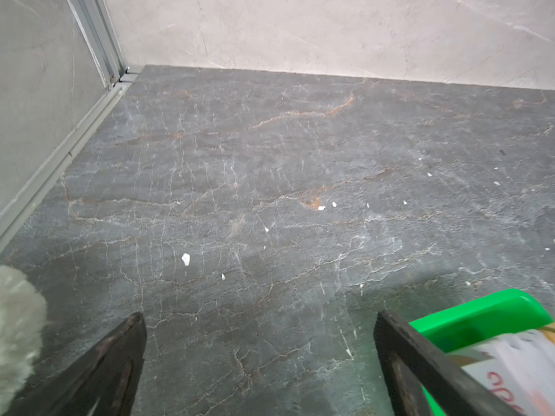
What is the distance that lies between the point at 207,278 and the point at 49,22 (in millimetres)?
387

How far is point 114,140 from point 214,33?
0.774 feet

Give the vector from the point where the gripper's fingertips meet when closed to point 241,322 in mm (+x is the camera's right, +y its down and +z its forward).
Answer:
(-18, 28, 69)

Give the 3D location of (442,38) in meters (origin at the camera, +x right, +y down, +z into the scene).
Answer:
(0.268, -0.259, 0.387)

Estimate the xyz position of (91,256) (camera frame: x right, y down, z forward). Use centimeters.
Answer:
(-15.1, 3.7, 18.1)

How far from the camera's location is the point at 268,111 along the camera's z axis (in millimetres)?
323

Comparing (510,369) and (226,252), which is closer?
(510,369)

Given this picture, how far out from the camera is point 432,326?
138mm

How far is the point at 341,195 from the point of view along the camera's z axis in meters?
0.24

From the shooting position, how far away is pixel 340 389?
5.89 inches

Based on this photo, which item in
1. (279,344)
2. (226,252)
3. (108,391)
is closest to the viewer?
(108,391)

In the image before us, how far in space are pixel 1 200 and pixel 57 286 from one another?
138 mm

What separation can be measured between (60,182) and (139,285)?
15.1 cm

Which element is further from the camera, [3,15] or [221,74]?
[221,74]

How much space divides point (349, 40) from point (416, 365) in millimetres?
443

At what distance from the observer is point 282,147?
27.9 cm

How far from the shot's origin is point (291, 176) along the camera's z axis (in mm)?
252

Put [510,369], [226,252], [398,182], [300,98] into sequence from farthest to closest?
1. [300,98]
2. [398,182]
3. [226,252]
4. [510,369]

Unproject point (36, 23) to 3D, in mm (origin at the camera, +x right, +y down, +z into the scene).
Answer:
(-303, -216, 262)

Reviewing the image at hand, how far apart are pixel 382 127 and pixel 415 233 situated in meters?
0.16

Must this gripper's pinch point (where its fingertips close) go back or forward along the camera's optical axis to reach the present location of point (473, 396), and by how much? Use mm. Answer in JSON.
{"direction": "back", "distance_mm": 42}

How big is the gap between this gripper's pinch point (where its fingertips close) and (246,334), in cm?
7.5

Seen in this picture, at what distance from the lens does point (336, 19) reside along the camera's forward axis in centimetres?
36.1

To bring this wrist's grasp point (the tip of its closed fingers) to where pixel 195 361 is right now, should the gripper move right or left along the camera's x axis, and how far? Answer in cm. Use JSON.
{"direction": "left", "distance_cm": 4.6}

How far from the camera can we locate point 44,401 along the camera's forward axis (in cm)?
5.6

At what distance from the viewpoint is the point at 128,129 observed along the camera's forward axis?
0.915ft

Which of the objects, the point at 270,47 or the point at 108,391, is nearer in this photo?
the point at 108,391
